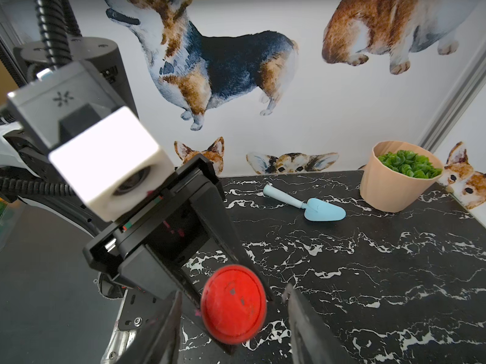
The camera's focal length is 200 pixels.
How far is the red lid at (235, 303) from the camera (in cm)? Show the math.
True size ≈ 3.1 cm
Edge pixels: (201, 307), (265, 301)
Size in pixels = sqrt((265 - 201)^2 + (307 - 301)^2) = 64 px
Depth = focal length * true size / size in pixels = 200 * 3.1 / 64 = 9.7 cm
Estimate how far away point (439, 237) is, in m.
0.454
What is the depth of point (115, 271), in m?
0.133
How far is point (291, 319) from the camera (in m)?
0.089
